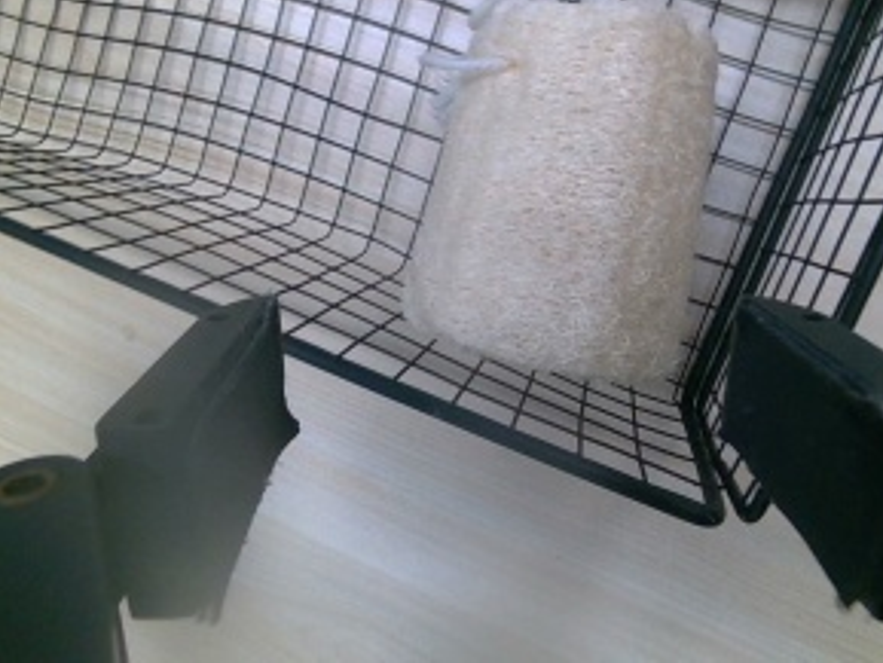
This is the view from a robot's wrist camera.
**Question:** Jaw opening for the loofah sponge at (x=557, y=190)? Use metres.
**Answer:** 0.059m

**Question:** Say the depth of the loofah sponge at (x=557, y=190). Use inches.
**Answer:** 5.3in

